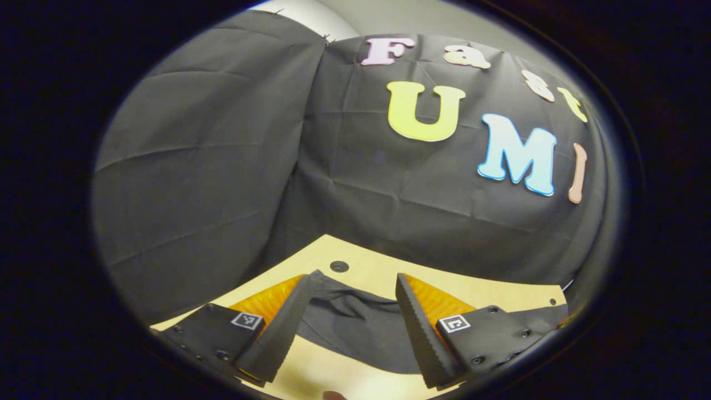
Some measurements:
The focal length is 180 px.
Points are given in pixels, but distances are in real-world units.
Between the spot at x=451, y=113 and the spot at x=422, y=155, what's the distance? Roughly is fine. ~273 millimetres.
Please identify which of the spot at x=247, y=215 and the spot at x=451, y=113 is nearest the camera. The spot at x=451, y=113.
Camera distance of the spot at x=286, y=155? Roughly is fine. ~1161 millimetres.
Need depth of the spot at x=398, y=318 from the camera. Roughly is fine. ~344 millimetres.
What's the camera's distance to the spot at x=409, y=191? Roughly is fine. ~793 millimetres.
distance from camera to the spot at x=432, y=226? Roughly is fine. ~751 millimetres.
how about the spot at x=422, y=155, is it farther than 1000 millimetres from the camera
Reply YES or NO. NO.
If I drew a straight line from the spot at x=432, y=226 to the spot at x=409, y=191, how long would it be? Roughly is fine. ~213 millimetres.
